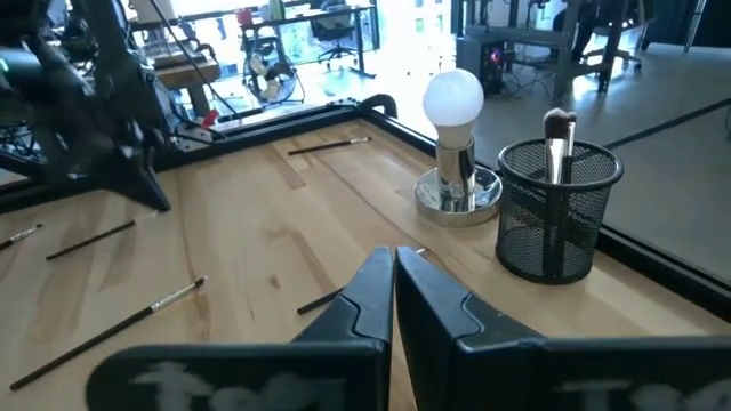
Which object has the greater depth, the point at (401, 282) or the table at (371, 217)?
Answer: The table at (371, 217)
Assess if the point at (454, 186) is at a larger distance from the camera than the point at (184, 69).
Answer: No
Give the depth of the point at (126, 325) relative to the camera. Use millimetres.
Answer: Around 323 mm
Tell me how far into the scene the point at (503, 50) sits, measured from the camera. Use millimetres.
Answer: Around 3265 mm
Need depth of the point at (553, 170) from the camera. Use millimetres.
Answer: Around 308 mm
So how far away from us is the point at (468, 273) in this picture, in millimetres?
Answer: Around 339 mm
